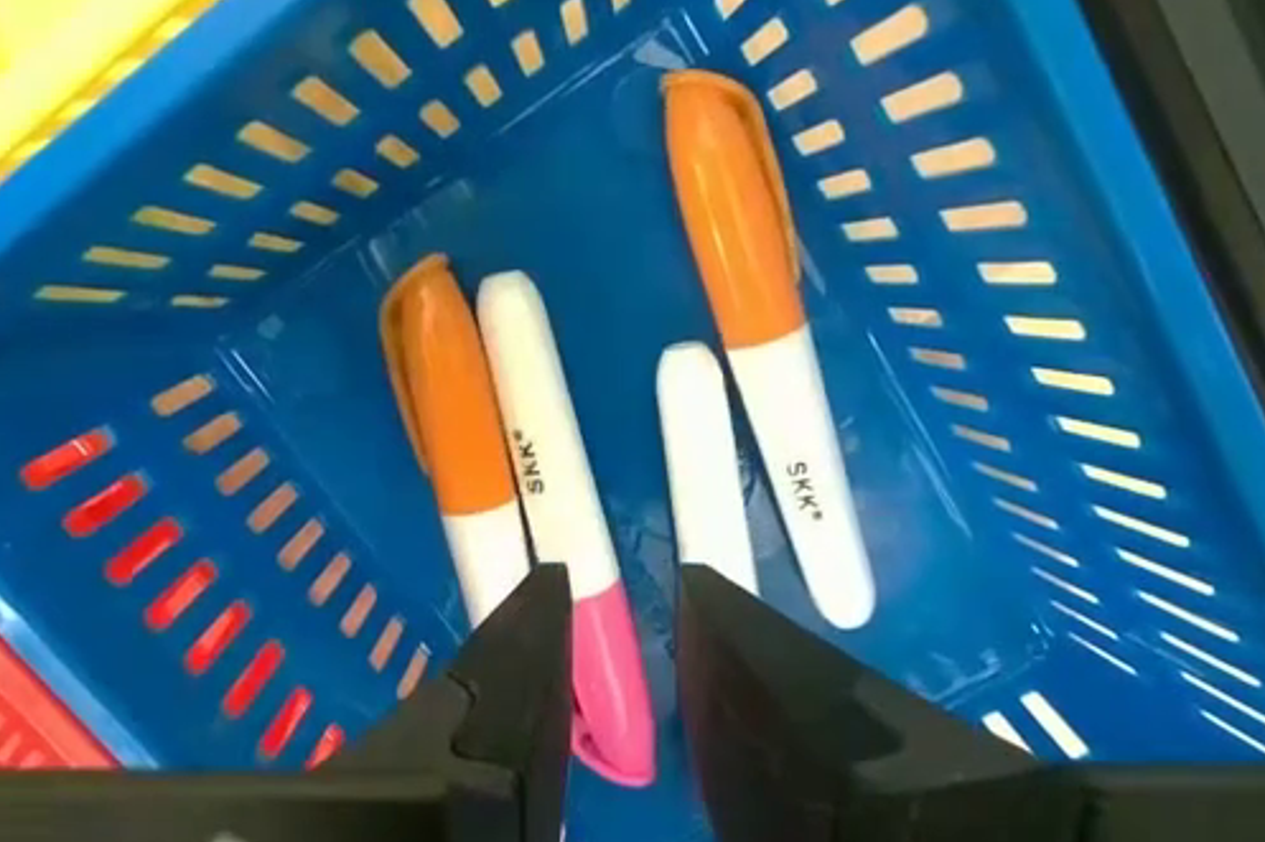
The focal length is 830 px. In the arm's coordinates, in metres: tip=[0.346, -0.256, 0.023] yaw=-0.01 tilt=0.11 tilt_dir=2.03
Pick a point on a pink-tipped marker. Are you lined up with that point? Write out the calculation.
Pink-tipped marker: pixel (617, 746)
Where the gripper would land: (616, 527)
Offset right in the picture ≈ 0.001 m
Offset up in the picture ≈ -0.036 m
Picture right, in the arm's axes = (cos(yaw), sin(yaw)) = (cos(-0.01), sin(-0.01)) = (1.000, -0.010)
Picture up, in the arm's axes = (-sin(yaw), cos(yaw)) = (0.010, 1.000)
Move = offset right × picture right + offset up × picture up = 0.001 × (1.000, -0.010) + (-0.036) × (0.010, 1.000) = (0.001, -0.036) m
Target = tip + move = (0.346, -0.256) + (0.001, -0.036) = (0.347, -0.292) m
Length of the move = √(0.001² + (-0.036)²) = 0.036 m
Lined up (within 0.02 m)? 0.036 ≥ 0.02, so no
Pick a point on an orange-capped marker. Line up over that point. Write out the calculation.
Orange-capped marker: pixel (428, 329)
Where the gripper would land: (616, 527)
Offset right in the picture ≈ -0.027 m
Offset up in the picture ≈ 0.032 m
Picture right, in the arm's axes = (cos(yaw), sin(yaw)) = (cos(-0.01), sin(-0.01)) = (1.000, -0.010)
Picture up, in the arm's axes = (-sin(yaw), cos(yaw)) = (0.010, 1.000)
Move = offset right × picture right + offset up × picture up = -0.027 × (1.000, -0.010) + 0.032 × (0.010, 1.000) = (-0.027, 0.032) m
Target = tip + move = (0.346, -0.256) + (-0.027, 0.032) = (0.319, -0.224) m
Length of the move = √((-0.027)² + 0.032²) = 0.042 m
Lined up before moving (within 0.02 m)? 0.042 ≥ 0.02, so no
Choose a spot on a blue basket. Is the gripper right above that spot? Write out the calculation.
Blue basket: pixel (128, 319)
Where the gripper would land: (616, 527)
Offset right in the picture ≈ -0.063 m
Offset up in the picture ≈ 0.035 m
Picture right, in the arm's axes = (cos(yaw), sin(yaw)) = (cos(-0.01), sin(-0.01)) = (1.000, -0.010)
Picture up, in the arm's axes = (-sin(yaw), cos(yaw)) = (0.010, 1.000)
Move = offset right × picture right + offset up × picture up = -0.063 × (1.000, -0.010) + 0.035 × (0.010, 1.000) = (-0.063, 0.036) m
Target = tip + move = (0.346, -0.256) + (-0.063, 0.036) = (0.283, -0.220) m
Length of the move = √((-0.063)² + 0.036²) = 0.073 m
Lined up (within 0.02 m)? 0.073 ≥ 0.02, so no
